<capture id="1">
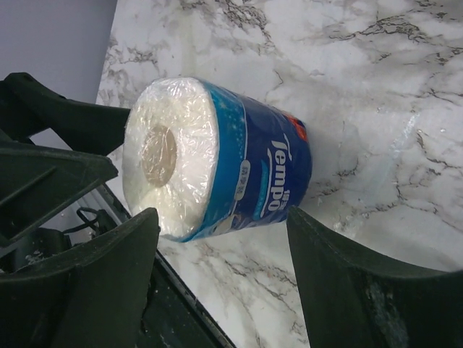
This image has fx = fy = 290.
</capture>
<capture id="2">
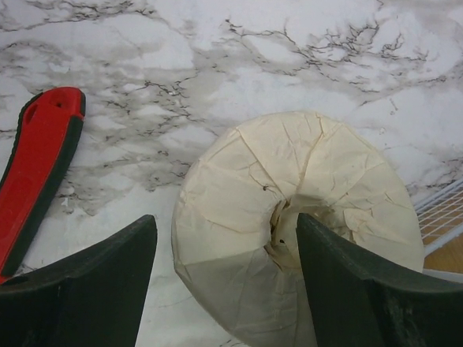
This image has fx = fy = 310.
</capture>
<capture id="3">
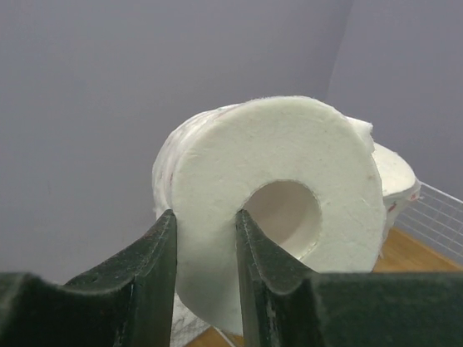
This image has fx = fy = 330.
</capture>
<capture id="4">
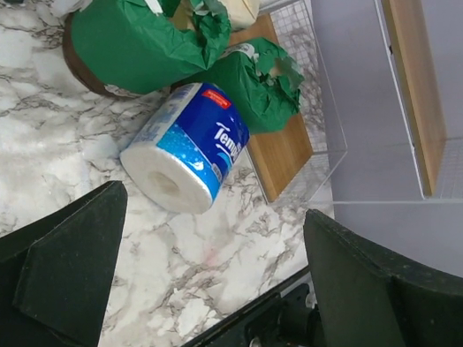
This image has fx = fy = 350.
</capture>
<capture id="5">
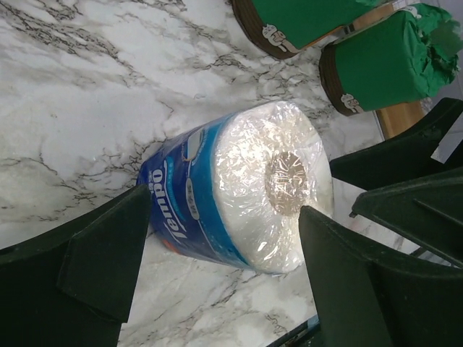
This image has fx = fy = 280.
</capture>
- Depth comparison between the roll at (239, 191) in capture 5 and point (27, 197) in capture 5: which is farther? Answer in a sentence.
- I think point (27, 197) in capture 5.
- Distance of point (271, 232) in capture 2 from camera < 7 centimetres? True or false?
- false
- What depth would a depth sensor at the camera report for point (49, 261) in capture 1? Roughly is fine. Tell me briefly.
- Close to 8 centimetres.
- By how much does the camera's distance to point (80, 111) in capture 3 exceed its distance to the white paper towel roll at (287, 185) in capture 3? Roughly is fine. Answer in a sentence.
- Point (80, 111) in capture 3 sits 34 centimetres further back.
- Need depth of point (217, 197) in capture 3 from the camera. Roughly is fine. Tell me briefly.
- Estimated at 14 centimetres.
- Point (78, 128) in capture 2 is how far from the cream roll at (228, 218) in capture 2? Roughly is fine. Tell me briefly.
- Roughly 16 centimetres in a straight line.
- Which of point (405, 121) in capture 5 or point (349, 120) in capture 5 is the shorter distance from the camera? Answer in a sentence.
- That would be point (349, 120) in capture 5.
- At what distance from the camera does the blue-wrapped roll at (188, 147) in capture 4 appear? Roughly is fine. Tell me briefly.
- Looks like 34 centimetres.
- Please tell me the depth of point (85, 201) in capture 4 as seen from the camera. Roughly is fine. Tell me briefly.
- About 12 centimetres.
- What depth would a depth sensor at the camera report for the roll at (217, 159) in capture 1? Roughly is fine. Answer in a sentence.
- It's roughly 15 centimetres from the lens.
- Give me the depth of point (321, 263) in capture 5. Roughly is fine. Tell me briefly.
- 11 centimetres from the camera.
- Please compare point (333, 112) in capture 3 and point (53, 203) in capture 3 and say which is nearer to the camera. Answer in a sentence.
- That's point (333, 112) in capture 3.
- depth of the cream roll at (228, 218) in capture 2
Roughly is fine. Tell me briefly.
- Estimated at 13 centimetres.
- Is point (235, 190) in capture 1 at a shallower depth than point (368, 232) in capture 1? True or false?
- true
